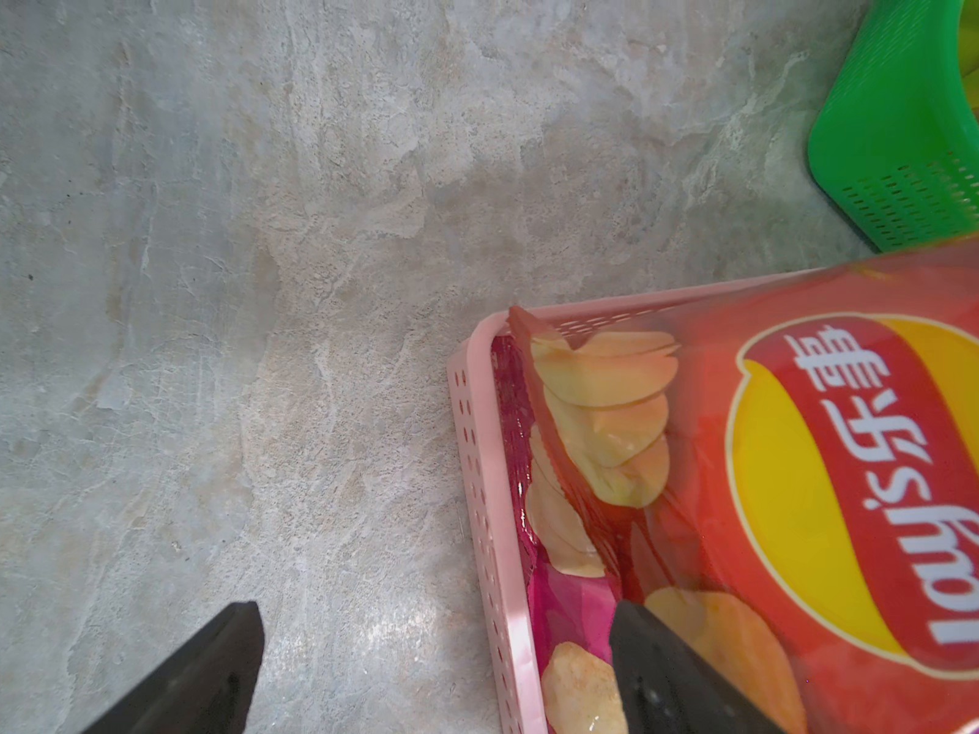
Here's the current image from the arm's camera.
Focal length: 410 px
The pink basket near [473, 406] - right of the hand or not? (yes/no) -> Yes
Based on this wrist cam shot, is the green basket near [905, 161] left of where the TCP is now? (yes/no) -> No
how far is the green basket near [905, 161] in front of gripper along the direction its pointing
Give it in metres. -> 0.24m
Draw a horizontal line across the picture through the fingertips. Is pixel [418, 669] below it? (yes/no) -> Yes
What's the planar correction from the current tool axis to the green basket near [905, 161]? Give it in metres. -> 0.31m right; 0.09m up
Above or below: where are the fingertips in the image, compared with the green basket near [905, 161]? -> Below
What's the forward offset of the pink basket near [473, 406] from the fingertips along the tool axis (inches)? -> 3in
